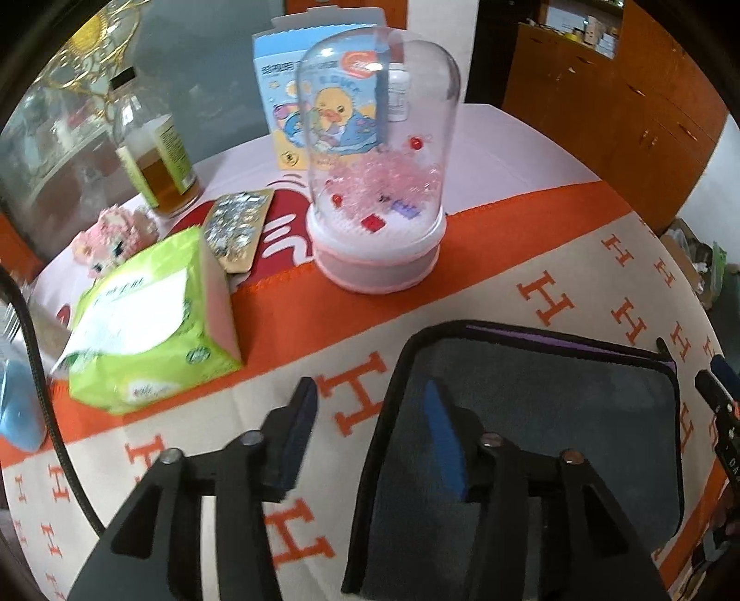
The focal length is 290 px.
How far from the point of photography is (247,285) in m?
0.220

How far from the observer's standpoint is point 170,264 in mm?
149

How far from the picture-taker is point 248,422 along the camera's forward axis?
0.166 meters

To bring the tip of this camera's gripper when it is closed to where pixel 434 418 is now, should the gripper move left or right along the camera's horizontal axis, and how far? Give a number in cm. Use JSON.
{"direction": "right", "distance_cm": 2.6}

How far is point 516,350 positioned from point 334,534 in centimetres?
16.8

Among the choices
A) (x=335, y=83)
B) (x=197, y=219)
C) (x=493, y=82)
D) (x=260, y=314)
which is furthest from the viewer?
(x=493, y=82)

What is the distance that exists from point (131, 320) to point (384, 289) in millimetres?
175

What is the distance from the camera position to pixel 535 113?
4.193ft

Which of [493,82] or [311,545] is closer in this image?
[311,545]

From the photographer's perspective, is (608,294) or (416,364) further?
(608,294)

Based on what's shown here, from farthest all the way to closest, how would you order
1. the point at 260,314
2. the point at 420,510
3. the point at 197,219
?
1. the point at 197,219
2. the point at 260,314
3. the point at 420,510

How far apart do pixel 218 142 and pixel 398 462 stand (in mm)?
531

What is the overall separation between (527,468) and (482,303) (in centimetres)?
15.7

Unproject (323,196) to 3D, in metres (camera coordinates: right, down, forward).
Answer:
(-0.028, -0.073, 0.167)

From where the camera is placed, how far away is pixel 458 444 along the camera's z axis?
3.00 inches

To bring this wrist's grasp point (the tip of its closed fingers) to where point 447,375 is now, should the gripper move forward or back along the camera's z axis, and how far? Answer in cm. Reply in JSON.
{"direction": "forward", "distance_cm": 3.6}

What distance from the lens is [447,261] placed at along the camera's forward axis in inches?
9.05

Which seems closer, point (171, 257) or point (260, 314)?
point (171, 257)

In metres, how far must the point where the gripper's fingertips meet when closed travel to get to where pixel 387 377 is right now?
0.054

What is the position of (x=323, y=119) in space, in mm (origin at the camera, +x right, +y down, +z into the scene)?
(-23, -97, 118)

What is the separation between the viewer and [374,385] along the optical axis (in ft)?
0.591

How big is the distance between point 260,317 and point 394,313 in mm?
100

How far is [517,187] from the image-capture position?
292mm

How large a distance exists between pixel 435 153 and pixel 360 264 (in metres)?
0.087

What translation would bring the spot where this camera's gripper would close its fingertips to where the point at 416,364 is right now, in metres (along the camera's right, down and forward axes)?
(0.029, -0.005, 0.033)

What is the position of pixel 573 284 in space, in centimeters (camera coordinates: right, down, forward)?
(19.6, -2.7, 22.0)

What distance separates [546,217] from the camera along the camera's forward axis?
0.266 metres
